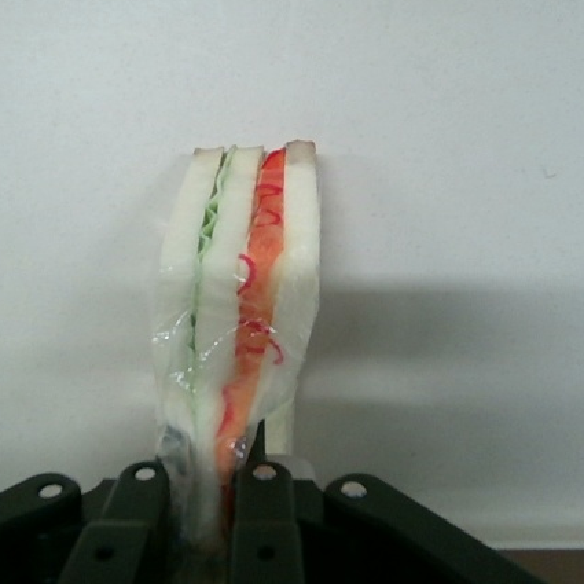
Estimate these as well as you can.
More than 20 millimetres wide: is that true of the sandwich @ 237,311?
Yes
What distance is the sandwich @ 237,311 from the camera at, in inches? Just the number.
5.8
